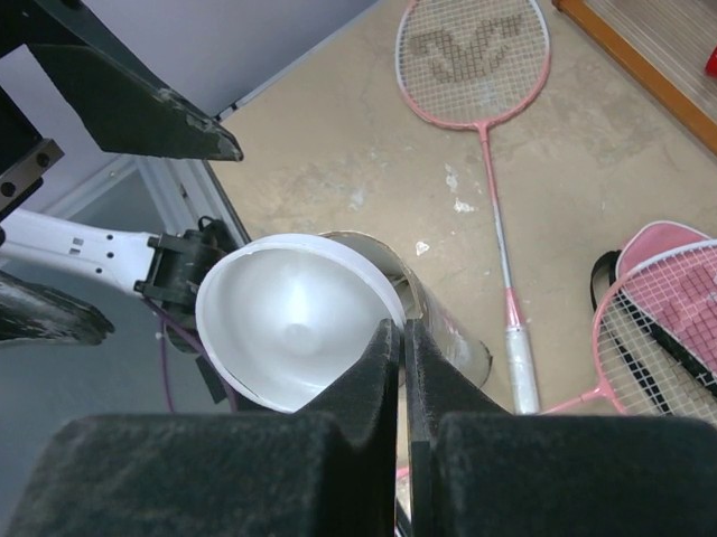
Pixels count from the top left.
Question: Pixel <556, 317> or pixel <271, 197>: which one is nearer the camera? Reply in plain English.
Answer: Looks like pixel <556, 317>.

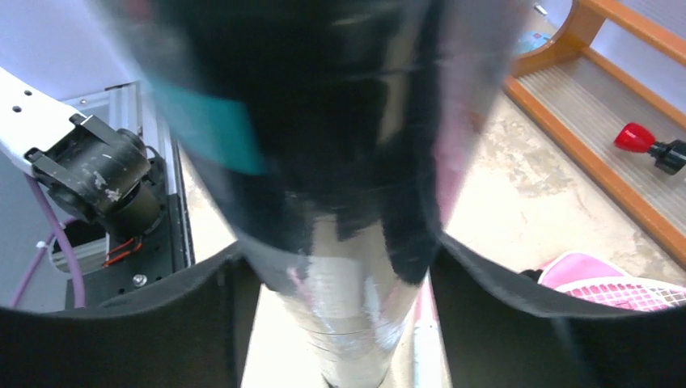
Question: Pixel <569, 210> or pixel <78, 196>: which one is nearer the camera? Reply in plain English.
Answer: Looks like pixel <78, 196>.

